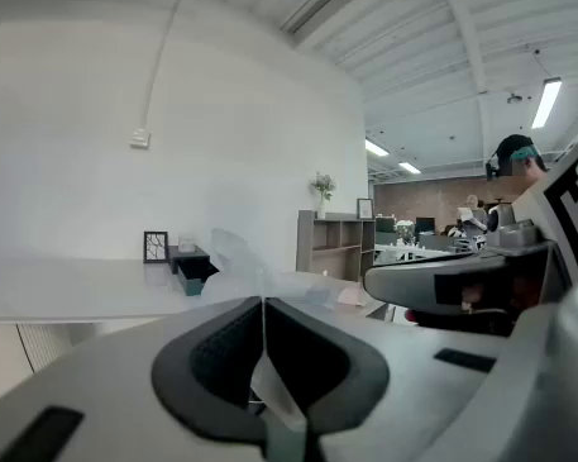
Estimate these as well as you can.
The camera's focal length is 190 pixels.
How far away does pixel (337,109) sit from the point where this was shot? 58.8in
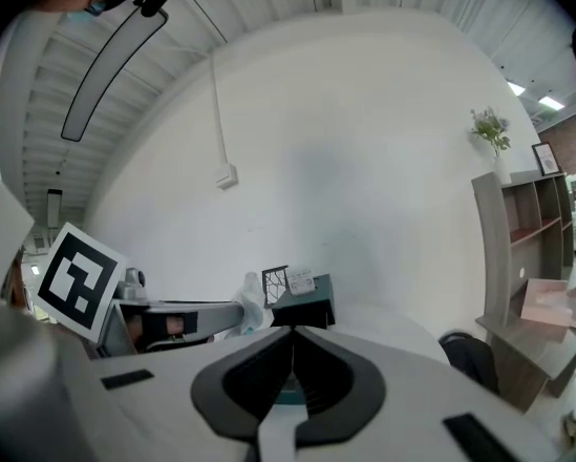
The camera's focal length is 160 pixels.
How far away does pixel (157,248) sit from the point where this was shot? 32.7in
